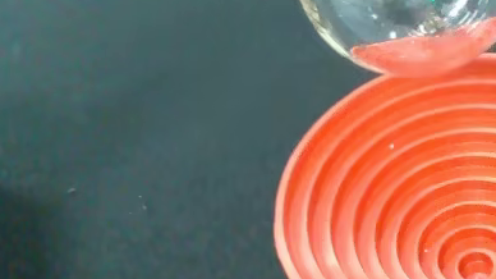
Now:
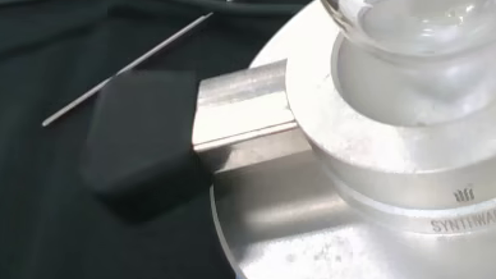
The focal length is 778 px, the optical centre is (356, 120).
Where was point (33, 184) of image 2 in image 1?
out of view
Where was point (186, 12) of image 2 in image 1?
out of view
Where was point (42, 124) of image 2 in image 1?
out of view
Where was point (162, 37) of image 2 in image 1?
out of view
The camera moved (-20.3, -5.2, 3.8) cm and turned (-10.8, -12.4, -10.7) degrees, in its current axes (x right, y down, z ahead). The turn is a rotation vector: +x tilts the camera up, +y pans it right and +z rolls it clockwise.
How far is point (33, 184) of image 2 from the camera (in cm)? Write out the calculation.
In image 1: out of view, so can't triangulate
Depth ≈ 37.5 cm
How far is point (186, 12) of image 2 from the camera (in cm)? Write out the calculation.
In image 1: out of view, so can't triangulate
Depth ≈ 42.3 cm
